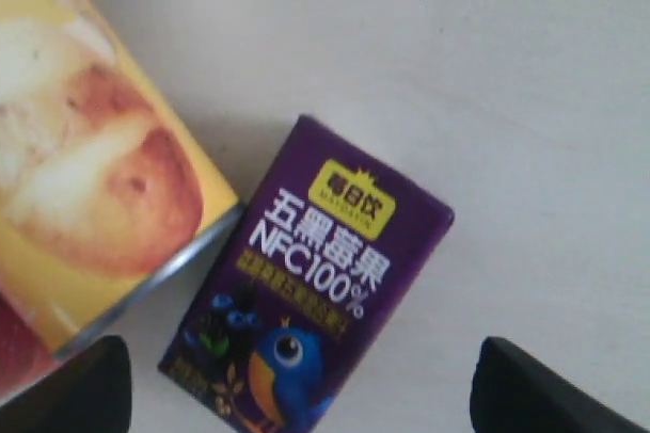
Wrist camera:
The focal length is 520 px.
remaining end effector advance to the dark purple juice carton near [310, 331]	0.027 m.
